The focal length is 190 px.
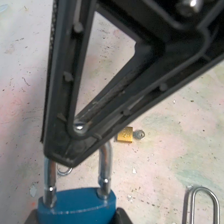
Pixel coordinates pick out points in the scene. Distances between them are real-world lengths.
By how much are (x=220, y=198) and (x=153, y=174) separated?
71mm

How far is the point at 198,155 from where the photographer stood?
0.257 m

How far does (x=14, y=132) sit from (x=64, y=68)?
0.267m

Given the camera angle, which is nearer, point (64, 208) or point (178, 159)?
point (64, 208)

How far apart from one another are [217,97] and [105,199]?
10.16 inches

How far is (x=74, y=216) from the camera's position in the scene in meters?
0.081

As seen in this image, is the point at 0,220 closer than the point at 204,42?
No

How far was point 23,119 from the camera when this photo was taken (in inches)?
11.45

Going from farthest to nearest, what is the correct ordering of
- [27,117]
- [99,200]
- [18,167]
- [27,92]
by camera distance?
1. [27,92]
2. [27,117]
3. [18,167]
4. [99,200]

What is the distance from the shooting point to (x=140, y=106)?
0.075 metres

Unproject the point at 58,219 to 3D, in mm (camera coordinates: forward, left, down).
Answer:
(79, 24, 44)

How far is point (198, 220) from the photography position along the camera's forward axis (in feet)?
0.737

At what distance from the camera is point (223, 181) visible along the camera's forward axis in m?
0.243

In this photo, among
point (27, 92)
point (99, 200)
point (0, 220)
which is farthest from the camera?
point (27, 92)

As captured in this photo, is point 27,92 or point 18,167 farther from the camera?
point 27,92

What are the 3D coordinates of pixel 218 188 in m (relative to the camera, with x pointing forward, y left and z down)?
(0.239, -0.116, 0.081)

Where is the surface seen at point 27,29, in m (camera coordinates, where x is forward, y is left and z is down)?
(0.401, 0.200, -0.179)

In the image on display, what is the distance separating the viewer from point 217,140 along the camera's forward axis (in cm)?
26.5

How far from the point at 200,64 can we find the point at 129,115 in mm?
29

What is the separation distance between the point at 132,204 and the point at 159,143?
8.0 cm

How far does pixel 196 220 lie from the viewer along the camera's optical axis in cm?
22.5

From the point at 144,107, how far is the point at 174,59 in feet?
0.062

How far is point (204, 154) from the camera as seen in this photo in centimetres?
25.8
